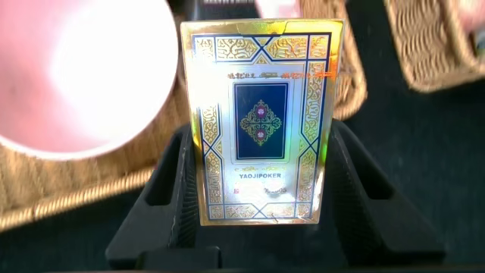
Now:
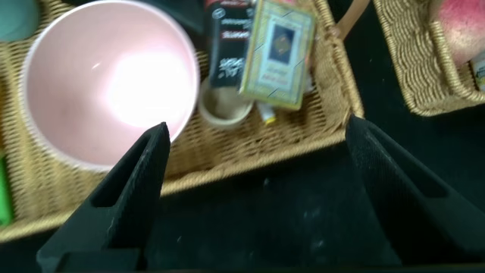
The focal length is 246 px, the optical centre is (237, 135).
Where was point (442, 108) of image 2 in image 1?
[442, 81]
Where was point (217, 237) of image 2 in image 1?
[205, 227]
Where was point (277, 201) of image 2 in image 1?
hidden
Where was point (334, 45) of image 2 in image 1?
[335, 9]
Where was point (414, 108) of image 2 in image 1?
[412, 83]
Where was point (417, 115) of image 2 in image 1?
[415, 92]
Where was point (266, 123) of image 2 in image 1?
hidden
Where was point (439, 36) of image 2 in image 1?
[449, 0]
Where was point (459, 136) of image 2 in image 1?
[456, 111]
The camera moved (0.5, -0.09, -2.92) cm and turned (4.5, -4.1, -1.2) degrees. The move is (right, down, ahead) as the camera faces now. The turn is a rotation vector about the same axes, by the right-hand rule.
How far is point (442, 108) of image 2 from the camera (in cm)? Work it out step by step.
In image 1: (442, 81)
Lens distortion: small
With the camera's turn undone = (442, 81) rotated by (-4.5, 4.1, 1.2) degrees = (472, 103)
Disparity in x = 472 − 442 = 30 px
Pixels from centre = 472 − 237 = 235 px
Depth = (focal length × move right − pixels from centre × move ahead) / disparity = (246 × 0.5 − 235 × (-2.92)) / 30 = (123 − (-686.2)) / 30 = 809.2 / 30 = 27.0 cm
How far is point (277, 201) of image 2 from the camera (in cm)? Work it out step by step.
In image 1: hidden, so can't triangulate
Depth by eye ≈ 27.5 cm
